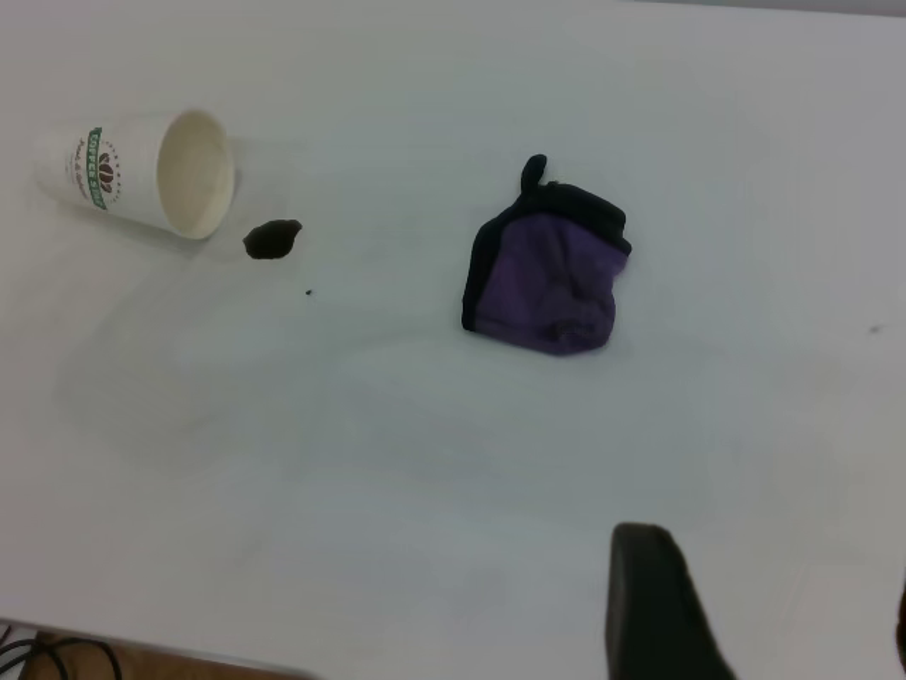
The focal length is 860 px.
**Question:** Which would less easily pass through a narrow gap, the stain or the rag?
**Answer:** the rag

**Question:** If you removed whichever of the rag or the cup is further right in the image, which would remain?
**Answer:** the cup

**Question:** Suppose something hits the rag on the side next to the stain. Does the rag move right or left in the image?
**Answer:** right

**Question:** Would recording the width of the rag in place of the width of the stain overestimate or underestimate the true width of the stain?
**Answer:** overestimate

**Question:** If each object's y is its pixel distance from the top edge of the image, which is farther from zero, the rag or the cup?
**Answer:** the rag

